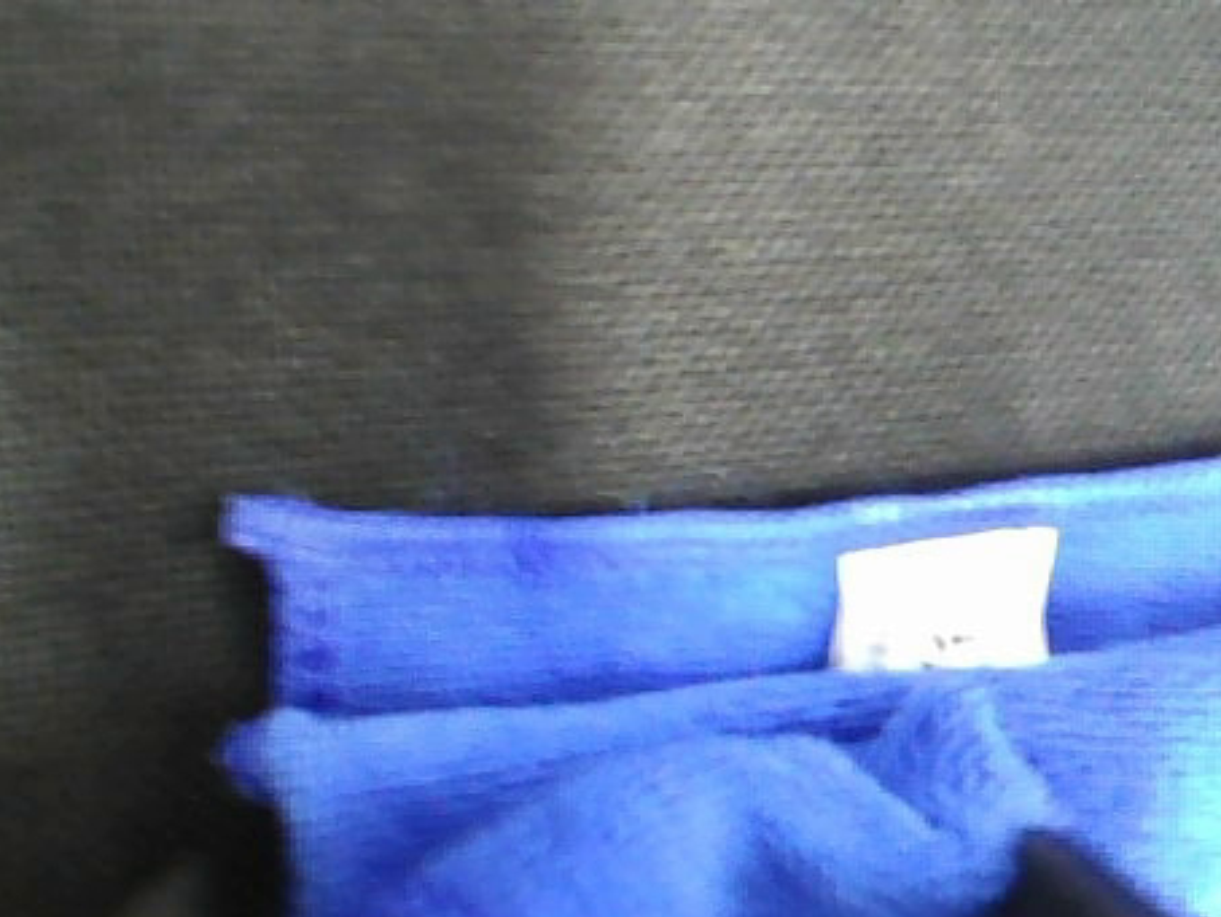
Query: To pick up the small white tag located at <948, 601>, how wide is it across, in centimeters?
Result: Around 1.3 cm.
